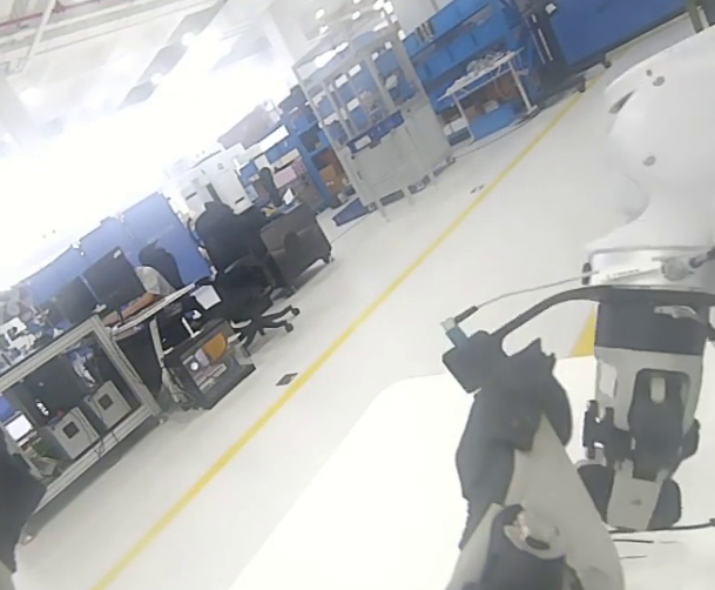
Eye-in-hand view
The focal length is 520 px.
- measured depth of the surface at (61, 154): 19.5 feet
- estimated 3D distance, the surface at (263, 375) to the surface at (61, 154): 15.2 feet
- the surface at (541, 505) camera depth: 0.3 feet
